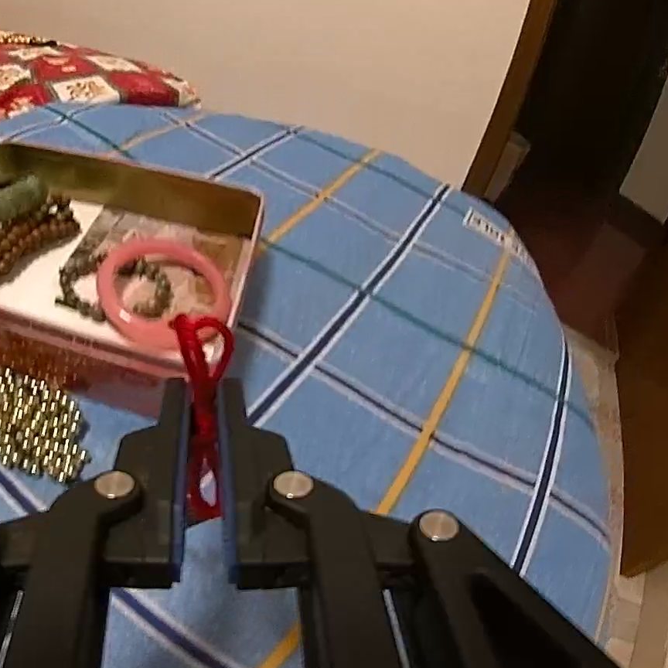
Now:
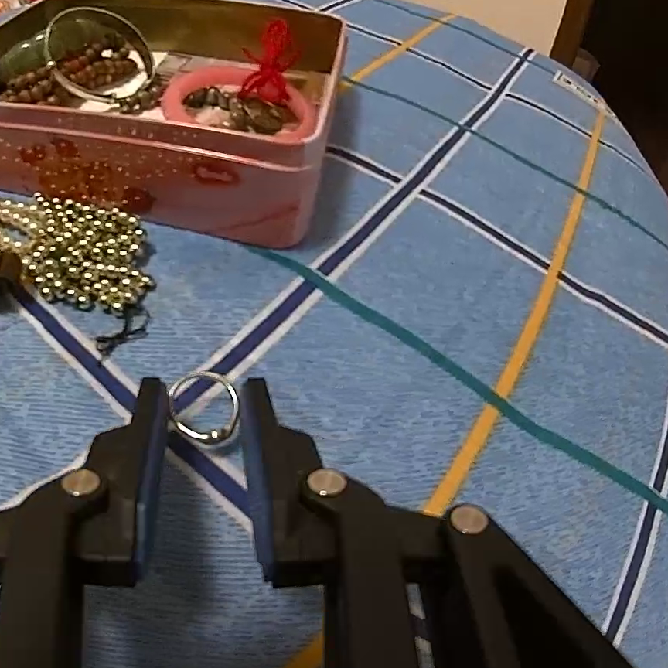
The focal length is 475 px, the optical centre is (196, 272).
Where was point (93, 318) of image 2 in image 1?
[43, 485]
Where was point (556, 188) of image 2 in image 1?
[444, 347]
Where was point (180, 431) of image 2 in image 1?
hidden
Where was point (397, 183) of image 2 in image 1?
[295, 359]
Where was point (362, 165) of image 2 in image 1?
[265, 341]
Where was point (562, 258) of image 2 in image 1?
[437, 419]
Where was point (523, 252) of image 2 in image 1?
[399, 419]
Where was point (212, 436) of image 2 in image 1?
hidden
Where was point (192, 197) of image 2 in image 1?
[119, 389]
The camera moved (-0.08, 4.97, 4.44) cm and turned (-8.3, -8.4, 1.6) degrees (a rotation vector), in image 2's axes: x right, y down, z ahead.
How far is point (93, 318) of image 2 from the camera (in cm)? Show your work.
Match in image 1: (43, 485)
Lens distortion: too large to triangulate
Depth ≈ 15.8 cm
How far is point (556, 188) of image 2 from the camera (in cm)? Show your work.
Match in image 1: (444, 347)
Lens distortion: too large to triangulate
Depth ≈ 19.6 cm
